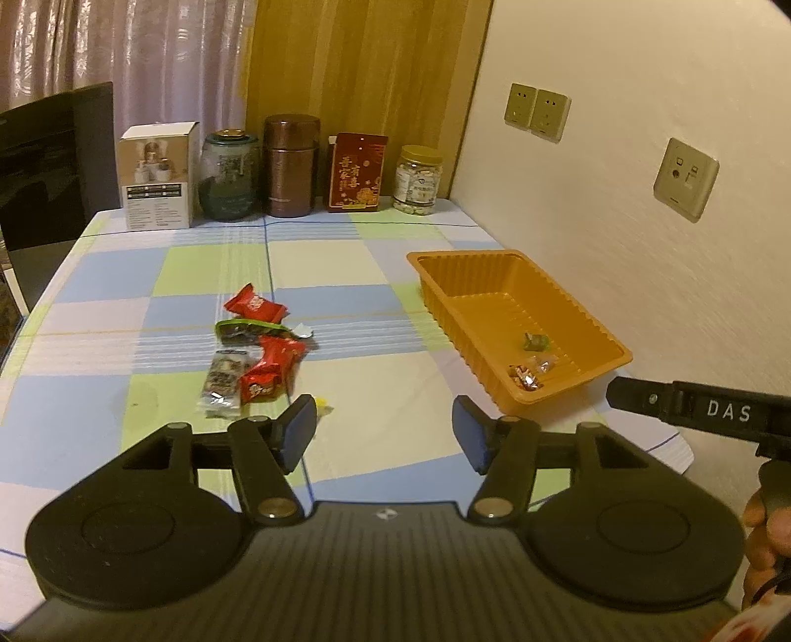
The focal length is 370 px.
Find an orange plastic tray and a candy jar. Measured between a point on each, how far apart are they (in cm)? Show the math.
Orange plastic tray: pixel (584, 316), depth: about 45.6 cm
Candy jar: pixel (419, 180), depth: about 74.3 cm
Gap in the image plane: about 34.8 cm
Depth gap = 74.3 - 45.6 = 28.7 cm
Straight-line distance = sqrt(gap in the image plane^2 + depth gap^2) = sqrt(34.8^2 + 28.7^2) = 45.1 cm
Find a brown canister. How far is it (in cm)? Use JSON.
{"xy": [290, 165], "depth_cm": 63.8}
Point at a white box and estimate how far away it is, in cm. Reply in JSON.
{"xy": [157, 178], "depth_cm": 52.8}
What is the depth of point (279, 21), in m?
0.527
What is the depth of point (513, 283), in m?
0.571
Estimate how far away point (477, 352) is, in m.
0.365
